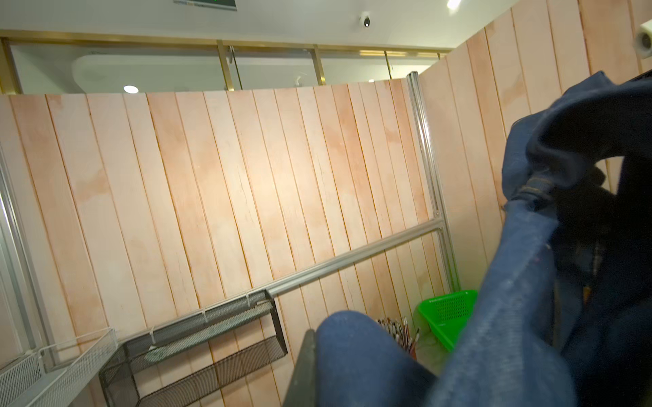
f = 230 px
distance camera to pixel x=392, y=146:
34.8 inches
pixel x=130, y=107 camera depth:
21.9 inches
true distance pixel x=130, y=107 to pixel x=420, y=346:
42.7 inches
